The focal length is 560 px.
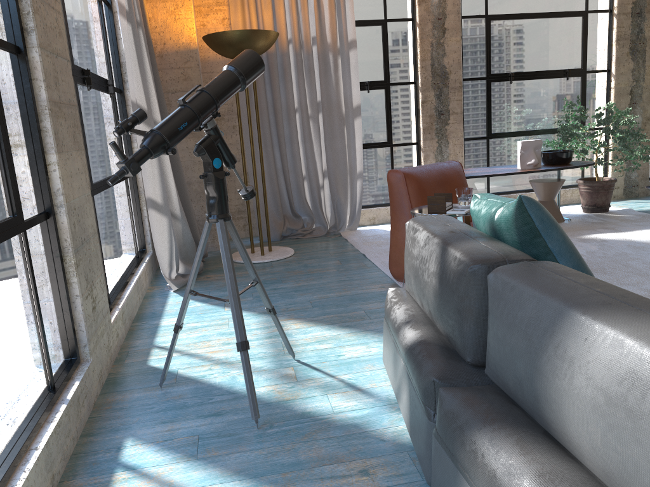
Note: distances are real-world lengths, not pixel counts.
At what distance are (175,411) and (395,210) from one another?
2020 mm

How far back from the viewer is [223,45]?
171 inches

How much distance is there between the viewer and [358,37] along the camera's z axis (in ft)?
18.6

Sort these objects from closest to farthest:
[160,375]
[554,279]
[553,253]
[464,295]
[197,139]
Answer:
[554,279]
[464,295]
[553,253]
[160,375]
[197,139]

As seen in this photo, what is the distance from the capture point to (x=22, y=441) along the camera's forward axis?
1727 mm

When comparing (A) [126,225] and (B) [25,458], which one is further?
(A) [126,225]

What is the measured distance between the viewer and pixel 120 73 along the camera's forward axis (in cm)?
424

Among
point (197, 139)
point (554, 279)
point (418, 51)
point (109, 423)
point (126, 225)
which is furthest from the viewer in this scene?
point (418, 51)

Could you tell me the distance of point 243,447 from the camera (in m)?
1.97

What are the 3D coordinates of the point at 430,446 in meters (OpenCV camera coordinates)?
(0.31, 0.59, 1.64)

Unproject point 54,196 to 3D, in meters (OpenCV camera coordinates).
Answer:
(-1.08, -0.19, 2.25)

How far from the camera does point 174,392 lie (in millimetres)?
2430

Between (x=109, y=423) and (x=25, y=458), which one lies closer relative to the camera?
(x=25, y=458)

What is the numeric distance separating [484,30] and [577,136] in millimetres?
1478

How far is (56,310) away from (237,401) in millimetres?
805

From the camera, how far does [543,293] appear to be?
1272 mm

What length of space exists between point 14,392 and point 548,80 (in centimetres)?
598

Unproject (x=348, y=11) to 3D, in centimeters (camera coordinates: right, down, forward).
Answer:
(22, -223, 539)

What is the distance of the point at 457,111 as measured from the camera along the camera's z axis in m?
5.92

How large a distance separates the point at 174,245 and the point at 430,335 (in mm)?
2571

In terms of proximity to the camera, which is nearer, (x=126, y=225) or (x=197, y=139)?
(x=126, y=225)

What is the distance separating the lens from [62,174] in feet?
7.43

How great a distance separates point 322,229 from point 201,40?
2.14 metres
